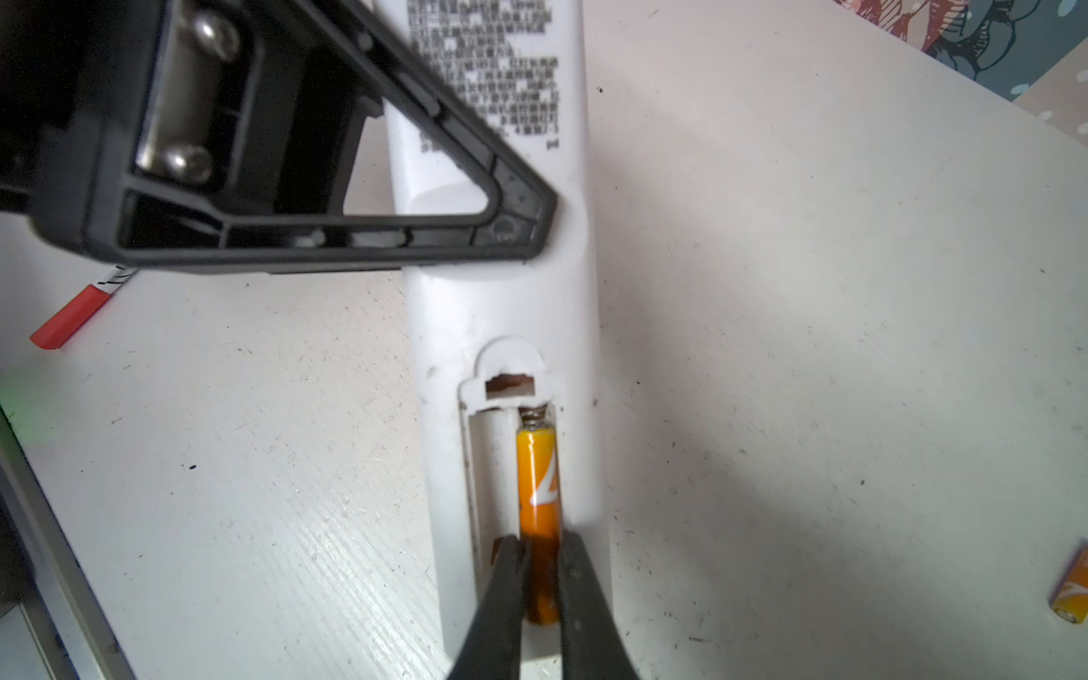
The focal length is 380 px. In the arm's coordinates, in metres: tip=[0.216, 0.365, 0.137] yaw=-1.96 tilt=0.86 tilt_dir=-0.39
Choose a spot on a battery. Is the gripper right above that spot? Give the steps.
Battery: pixel (538, 461)
Where the gripper would land: (538, 552)
Error right in the picture ≈ 0.000 m
Error up in the picture ≈ 0.019 m
Picture right, in the arm's axes = (cos(yaw), sin(yaw)) = (cos(-1.96), sin(-1.96)) = (-0.379, -0.925)
Picture up, in the arm's axes = (-sin(yaw), cos(yaw)) = (0.925, -0.379)
Move = error right × picture right + error up × picture up = 0.000 × (-0.379, -0.925) + 0.019 × (0.925, -0.379) = (0.018, -0.007) m
New position = tip + move = (0.216, 0.365) + (0.018, -0.007) = (0.234, 0.358) m
Distance to move = √(0.018² + (-0.007)²) = 0.019 m
Lined up (within 0.02 m)? 0.019 < 0.02, so yes
